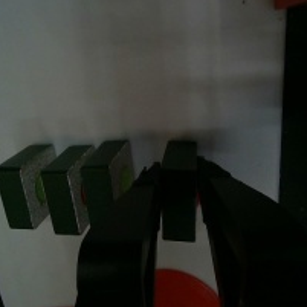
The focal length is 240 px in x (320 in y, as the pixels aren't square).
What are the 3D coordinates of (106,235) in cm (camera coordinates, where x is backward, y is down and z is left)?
(-7.8, 2.0, 1.5)

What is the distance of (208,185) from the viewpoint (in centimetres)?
11.4

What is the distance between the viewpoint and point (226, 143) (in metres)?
0.155

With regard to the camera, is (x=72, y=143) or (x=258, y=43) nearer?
(x=258, y=43)

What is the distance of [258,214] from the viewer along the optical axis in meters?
0.080

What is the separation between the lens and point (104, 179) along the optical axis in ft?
0.481

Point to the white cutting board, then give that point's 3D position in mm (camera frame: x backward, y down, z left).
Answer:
[124,40], at (-151, -54, 18)

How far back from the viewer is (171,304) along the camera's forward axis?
208 millimetres

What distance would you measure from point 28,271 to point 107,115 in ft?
0.509

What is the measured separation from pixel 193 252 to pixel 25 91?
0.512ft

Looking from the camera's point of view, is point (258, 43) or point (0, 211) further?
point (0, 211)

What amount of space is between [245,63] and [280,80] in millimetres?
22

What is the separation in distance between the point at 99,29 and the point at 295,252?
0.457ft

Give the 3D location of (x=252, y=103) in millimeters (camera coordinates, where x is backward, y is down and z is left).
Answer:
(-143, -23, -61)

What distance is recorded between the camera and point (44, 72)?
0.559 ft

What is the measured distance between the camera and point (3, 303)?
0.265 meters

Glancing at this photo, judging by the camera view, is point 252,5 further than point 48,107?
No

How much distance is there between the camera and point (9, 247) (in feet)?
0.774
